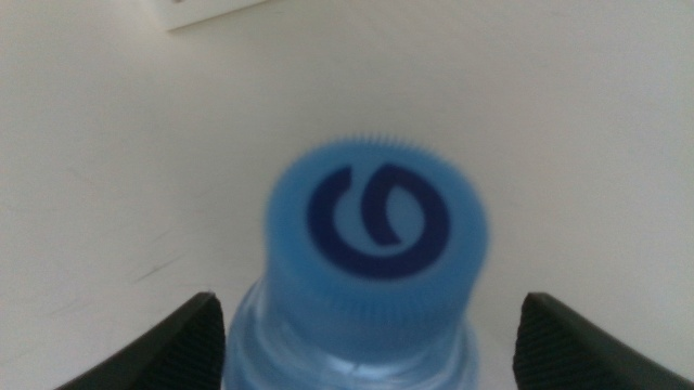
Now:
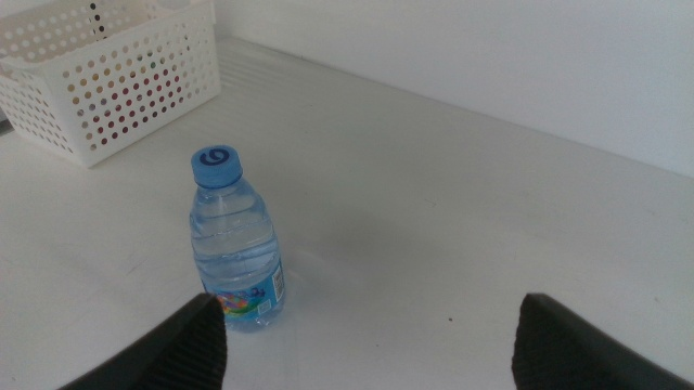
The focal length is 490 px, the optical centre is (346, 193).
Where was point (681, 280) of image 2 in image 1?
out of view
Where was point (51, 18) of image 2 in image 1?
out of view
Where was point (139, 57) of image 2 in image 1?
out of view
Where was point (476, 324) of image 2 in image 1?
out of view
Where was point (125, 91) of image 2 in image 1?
out of view
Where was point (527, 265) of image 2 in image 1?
out of view
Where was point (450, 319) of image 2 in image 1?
out of view
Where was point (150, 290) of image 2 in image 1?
hidden
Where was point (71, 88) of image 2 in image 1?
out of view
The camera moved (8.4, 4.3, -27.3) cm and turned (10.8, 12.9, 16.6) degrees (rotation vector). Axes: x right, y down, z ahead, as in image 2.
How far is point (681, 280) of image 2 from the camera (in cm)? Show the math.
Match in image 1: out of view, so can't triangulate
Estimated depth ≈ 45.2 cm
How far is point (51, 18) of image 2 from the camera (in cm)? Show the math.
Match in image 1: out of view, so can't triangulate
Estimated depth ≈ 65.9 cm
